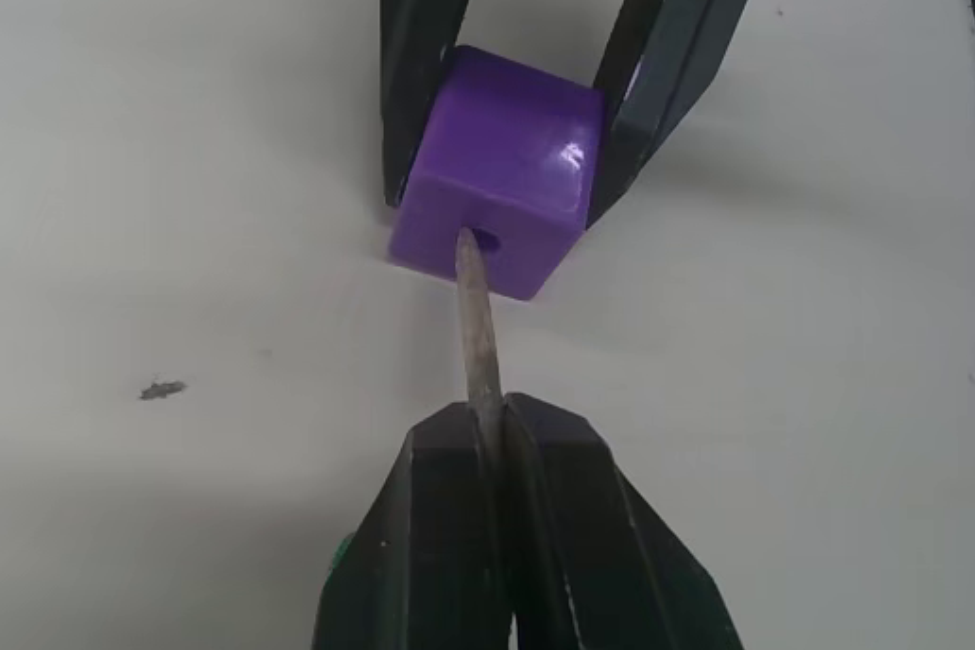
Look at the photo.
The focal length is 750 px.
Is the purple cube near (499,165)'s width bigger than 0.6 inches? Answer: Yes
